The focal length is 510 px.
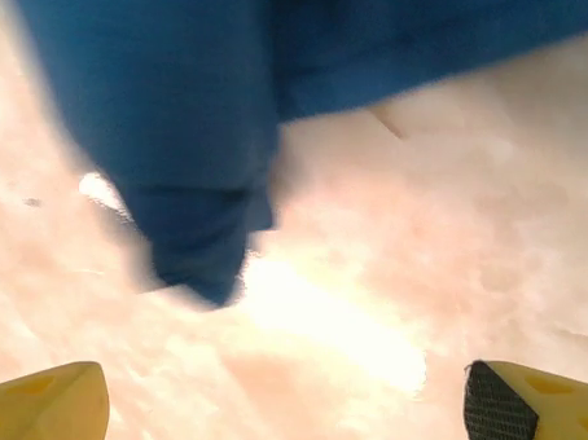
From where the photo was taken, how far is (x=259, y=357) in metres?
0.186

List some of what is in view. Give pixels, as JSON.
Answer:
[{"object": "cloth", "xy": [196, 73]}]

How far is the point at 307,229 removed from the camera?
0.167 metres

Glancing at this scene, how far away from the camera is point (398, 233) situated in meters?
0.163

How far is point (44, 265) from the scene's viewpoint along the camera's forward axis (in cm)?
19.1

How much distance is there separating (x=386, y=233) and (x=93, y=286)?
109 mm

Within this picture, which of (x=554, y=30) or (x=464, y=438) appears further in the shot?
(x=464, y=438)

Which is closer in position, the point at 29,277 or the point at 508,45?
the point at 508,45

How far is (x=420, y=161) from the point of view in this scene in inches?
6.07

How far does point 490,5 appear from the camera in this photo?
0.132 meters

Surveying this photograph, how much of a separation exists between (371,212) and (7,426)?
117mm

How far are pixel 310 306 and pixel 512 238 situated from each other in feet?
0.225

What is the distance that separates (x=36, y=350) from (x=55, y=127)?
9.2 cm

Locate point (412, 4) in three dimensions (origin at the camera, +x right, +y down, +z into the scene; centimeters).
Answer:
(3.2, -5.8, 13.5)

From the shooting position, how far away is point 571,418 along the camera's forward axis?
2.80 inches

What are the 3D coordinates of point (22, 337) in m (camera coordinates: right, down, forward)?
(-0.109, 0.047, 0.204)

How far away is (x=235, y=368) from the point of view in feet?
0.621
